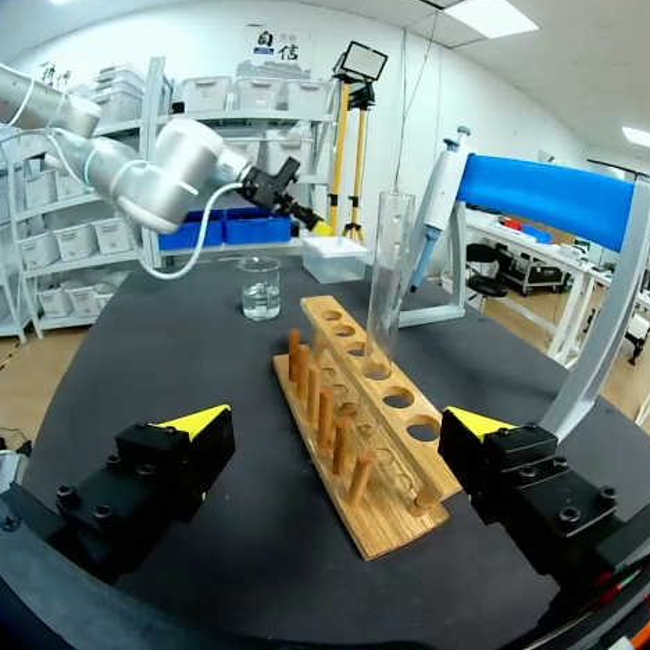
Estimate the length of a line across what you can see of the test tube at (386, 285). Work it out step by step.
Physical size ≈ 2.2 cm
Endpoints: (371, 284), (405, 287)
Size in the image = sqrt((405 - 371)^2 + (287 - 284)^2) = 34 px
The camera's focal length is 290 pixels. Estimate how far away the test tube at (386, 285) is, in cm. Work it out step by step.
Depth = focal length * physical size / size in the image = 290 * 2.2 / 34 = 18.8 cm
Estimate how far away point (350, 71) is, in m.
1.29
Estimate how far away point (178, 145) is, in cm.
33.3
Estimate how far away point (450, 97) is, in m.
2.31
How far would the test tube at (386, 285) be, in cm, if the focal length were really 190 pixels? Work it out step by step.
Depth = focal length * physical size / size in the image = 190 * 2.2 / 34 = 12.3 cm
